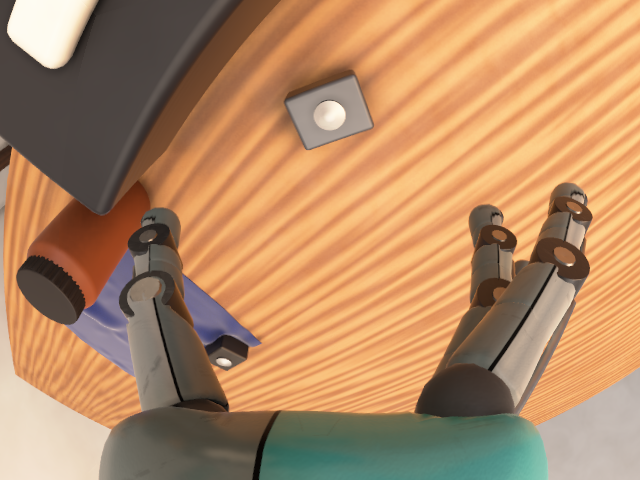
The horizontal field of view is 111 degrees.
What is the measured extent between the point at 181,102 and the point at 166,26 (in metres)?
0.058

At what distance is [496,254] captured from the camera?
91 millimetres

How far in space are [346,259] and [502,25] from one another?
0.789 feet

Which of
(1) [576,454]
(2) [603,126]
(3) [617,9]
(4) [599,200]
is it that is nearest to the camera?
(3) [617,9]

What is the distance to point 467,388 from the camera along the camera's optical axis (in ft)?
0.134

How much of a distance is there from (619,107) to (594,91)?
0.039 meters

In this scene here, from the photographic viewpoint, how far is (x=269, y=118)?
22.9 cm

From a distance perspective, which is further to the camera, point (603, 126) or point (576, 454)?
point (576, 454)

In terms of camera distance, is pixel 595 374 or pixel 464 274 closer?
pixel 464 274

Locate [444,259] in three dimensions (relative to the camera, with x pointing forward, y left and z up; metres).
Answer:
(0.308, -0.122, -0.019)

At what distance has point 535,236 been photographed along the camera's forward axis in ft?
0.941

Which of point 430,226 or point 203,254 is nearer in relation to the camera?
point 430,226

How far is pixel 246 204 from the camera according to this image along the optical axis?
0.276 meters

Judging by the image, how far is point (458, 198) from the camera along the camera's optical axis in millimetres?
265

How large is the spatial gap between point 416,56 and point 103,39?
18.8 cm

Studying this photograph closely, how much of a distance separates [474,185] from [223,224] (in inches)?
8.73

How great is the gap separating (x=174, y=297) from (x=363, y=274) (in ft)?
0.835

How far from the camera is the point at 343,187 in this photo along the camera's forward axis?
0.864 ft

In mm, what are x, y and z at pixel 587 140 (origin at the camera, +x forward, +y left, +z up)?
(219, -238, 89)

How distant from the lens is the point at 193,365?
0.066 m

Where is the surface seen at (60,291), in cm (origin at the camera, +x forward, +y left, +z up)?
(16.4, 16.4, -3.3)

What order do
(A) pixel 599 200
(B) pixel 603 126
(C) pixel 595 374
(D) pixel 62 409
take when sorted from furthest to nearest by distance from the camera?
(D) pixel 62 409 > (C) pixel 595 374 > (A) pixel 599 200 > (B) pixel 603 126

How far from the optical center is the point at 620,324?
0.394 meters
